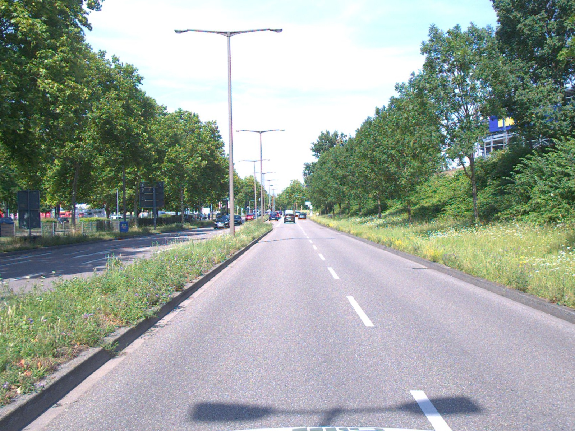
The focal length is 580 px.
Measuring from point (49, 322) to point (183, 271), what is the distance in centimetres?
626

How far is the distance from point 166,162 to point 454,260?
4198cm

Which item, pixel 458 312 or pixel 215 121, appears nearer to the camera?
pixel 458 312

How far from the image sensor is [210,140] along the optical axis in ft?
259

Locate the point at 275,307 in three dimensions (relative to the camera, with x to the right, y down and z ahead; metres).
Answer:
(-0.21, 1.46, 9.61)

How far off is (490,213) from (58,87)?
22760 mm

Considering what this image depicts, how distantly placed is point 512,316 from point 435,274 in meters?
6.10

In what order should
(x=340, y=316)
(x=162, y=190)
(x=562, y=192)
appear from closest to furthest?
(x=340, y=316), (x=562, y=192), (x=162, y=190)

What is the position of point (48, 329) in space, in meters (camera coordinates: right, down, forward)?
(-2.51, 1.15, 6.20)

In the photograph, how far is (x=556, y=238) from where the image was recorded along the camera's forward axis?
17.9 metres

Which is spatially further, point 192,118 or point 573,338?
point 192,118

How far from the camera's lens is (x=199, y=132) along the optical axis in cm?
7809

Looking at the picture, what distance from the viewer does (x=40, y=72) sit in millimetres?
24159

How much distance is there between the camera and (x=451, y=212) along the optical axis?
37690 mm

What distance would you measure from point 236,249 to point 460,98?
36.9ft

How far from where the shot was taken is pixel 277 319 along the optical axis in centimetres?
841

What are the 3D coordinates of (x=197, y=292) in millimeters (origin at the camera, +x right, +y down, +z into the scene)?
(-1729, 1428, 11289)

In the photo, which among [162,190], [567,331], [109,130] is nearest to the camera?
[567,331]

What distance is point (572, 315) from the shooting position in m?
8.39

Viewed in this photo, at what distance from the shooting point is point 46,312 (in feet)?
22.7

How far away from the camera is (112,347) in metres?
6.13

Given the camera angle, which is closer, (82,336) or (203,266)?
(82,336)

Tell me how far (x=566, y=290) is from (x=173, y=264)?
7.34 meters
